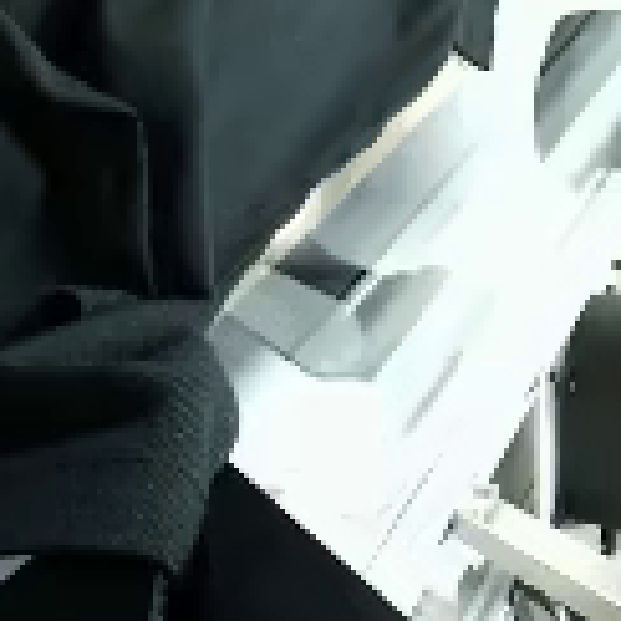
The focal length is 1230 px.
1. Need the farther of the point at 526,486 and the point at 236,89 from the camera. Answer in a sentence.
It would be the point at 526,486.
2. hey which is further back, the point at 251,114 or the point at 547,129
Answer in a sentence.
I'd go with the point at 547,129.
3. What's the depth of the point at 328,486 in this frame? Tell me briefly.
50.4 centimetres, roughly.
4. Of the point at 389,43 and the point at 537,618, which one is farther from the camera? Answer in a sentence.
That's the point at 537,618.
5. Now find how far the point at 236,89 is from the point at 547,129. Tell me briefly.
About 36.2 centimetres apart.
